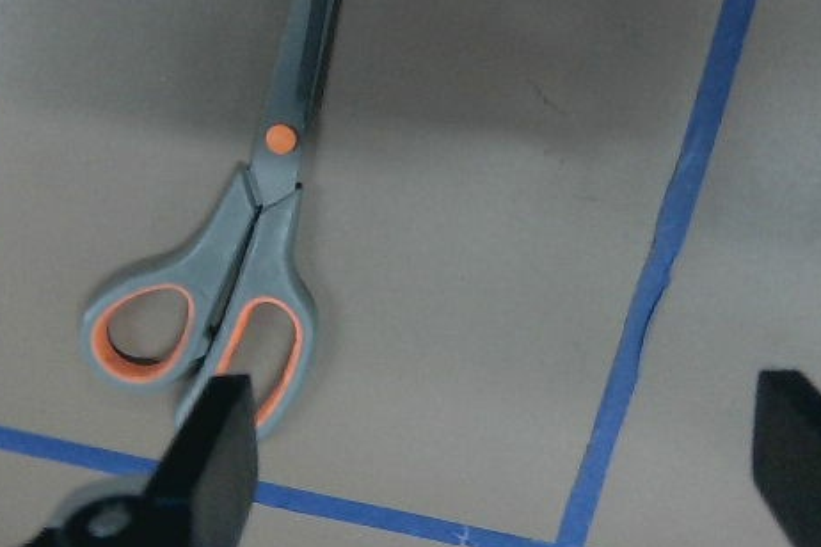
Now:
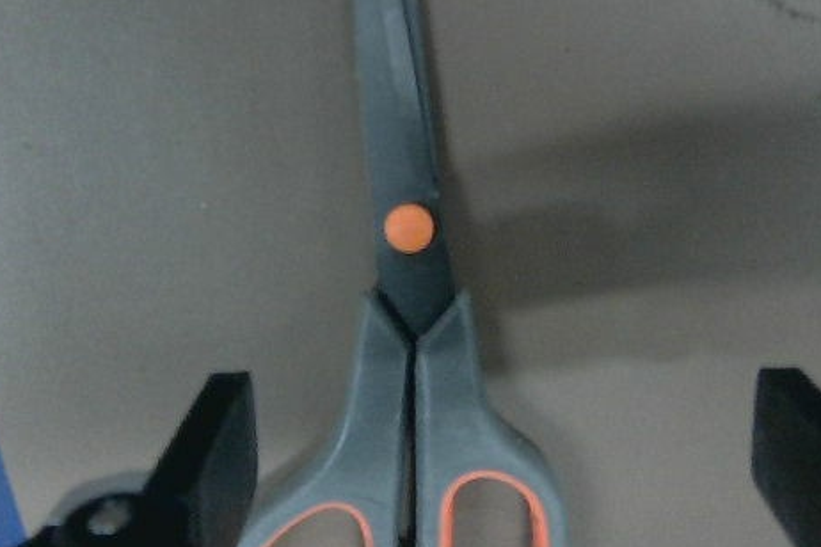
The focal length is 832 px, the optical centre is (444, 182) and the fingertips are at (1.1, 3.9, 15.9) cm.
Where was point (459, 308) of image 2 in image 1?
[293, 197]
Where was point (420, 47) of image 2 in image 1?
[325, 38]
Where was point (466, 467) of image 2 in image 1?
[264, 293]
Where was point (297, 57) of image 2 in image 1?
[251, 13]
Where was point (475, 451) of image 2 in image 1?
[273, 286]
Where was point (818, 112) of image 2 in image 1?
[542, 163]
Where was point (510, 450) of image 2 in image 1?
[295, 293]
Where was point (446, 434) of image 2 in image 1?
[260, 269]
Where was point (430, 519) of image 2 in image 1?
[232, 318]
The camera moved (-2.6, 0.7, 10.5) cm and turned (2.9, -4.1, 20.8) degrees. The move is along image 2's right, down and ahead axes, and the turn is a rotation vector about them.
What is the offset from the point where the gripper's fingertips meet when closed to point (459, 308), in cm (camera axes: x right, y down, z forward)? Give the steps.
In image 1: (293, 197)
Lens distortion: small
Without the rotation = (293, 197) rotated by (-2.9, 4.1, -20.8) degrees = (375, 280)
Parallax in x = 375 − 459 = -84 px
Pixels from centre = 375 − 444 = -69 px
Depth = (focal length × move right − pixels from centre × move ahead) ÷ parallax = (832 × (-2.6) − (-69) × 10.5) ÷ (-84) = (-2163.2 − (-724.5)) ÷ (-84) = -1438.7 ÷ (-84) = 17.1 cm
Right of the camera = (x − centre x) × depth ÷ focal length = (459 − 444) × 17.1 ÷ 832 = 0.3 cm
Down from the camera = (y − centre y) × depth ÷ focal length = (308 − 182) × 17.1 ÷ 832 = 2.6 cm
From the fingertips = (right, down, depth) − fingertips = (0.3, 2.6, 17.1) − (1.1, 3.9, 15.9) = (-0.8, -1.3, 1.2) cm
If I closed now, would that point be between the fingertips? maybe
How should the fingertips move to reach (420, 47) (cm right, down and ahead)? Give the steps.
In image 1: (325, 38)
Lens distortion: small
Without the rotation = (325, 38) rotated by (-2.9, 4.1, -20.8) degrees = (349, 121)
Parallax in y = 121 − 47 = 74 px
Pixels from centre = 121 − 182 = -61 px
Depth = (focal length × move down − pixels from centre × move ahead) ÷ parallax = (832 × 0.7 − (-61) × 10.5) ÷ 74 = (582.4 − (-640.5)) ÷ 74 = 1222.9 ÷ 74 = 16.5 cm
Right of the camera = (x − centre x) × depth ÷ focal length = (420 − 444) × 16.5 ÷ 832 = -0.5 cm
Down from the camera = (y − centre y) × depth ÷ focal length = (47 − 182) × 16.5 ÷ 832 = -2.7 cm
From the fingertips = (right, down, depth) − fingertips = (-0.5, -2.7, 16.5) − (1.1, 3.9, 15.9) = (-1.6, -6.6, 0.6) cm
If I closed now, would that point be between the fingertips? no
